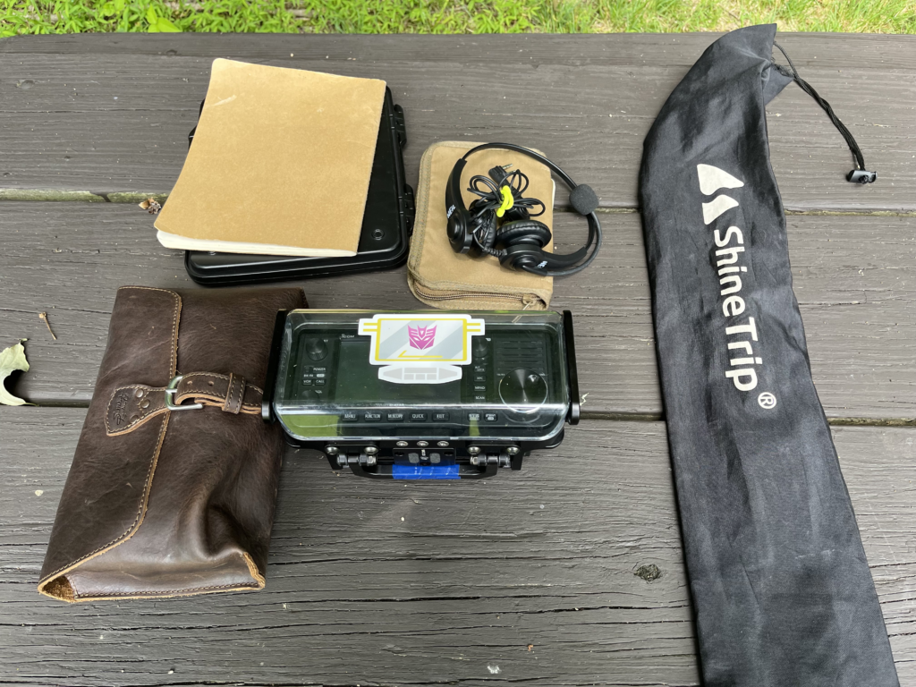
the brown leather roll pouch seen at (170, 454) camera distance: 0.395 meters
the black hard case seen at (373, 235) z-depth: 0.500 meters
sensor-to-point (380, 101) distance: 0.545 meters
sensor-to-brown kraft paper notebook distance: 0.514 meters
